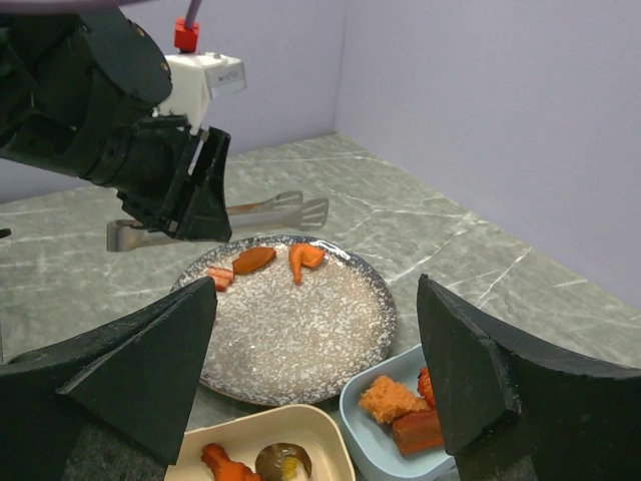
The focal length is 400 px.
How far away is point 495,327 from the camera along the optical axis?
9.4 centimetres

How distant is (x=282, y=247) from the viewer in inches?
22.64

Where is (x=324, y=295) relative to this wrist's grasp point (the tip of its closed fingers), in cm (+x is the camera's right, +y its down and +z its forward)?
(0.0, 5.4, 35.9)

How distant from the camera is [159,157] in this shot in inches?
11.98

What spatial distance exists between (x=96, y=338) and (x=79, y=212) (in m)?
0.648

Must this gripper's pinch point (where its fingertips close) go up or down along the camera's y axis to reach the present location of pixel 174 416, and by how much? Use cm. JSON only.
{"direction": "down", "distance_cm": 3.2}

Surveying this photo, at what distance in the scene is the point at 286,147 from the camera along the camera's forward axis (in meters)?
0.890

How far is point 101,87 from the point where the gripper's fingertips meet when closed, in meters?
0.164

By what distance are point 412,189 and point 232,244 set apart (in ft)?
1.246

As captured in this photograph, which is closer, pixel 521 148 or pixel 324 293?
pixel 324 293

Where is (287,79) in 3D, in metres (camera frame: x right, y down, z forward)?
(-0.088, -0.348, 0.861)

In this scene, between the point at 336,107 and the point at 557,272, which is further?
the point at 336,107

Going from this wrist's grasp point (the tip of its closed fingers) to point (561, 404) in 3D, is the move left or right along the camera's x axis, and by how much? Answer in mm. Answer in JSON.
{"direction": "right", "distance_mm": 39}

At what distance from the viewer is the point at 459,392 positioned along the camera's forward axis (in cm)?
9.9

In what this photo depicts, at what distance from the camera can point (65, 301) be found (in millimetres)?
480

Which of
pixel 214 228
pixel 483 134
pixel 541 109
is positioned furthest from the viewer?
pixel 483 134

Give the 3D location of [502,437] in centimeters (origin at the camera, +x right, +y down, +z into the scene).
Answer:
(3.4, 3.8, 7.5)

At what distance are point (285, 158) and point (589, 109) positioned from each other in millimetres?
543

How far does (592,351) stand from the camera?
47.7cm

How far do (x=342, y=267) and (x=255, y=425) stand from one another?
26.0cm

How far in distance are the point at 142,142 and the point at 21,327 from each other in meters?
0.313

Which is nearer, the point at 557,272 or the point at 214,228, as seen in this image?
the point at 214,228

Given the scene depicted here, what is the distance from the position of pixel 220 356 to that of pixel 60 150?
10.17 inches

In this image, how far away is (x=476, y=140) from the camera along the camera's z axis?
2.238 feet

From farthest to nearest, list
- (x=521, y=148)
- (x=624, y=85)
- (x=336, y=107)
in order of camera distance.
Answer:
(x=336, y=107)
(x=521, y=148)
(x=624, y=85)

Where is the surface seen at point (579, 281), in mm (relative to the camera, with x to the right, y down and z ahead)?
(375, 64, 583)

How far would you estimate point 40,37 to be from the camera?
0.208 m
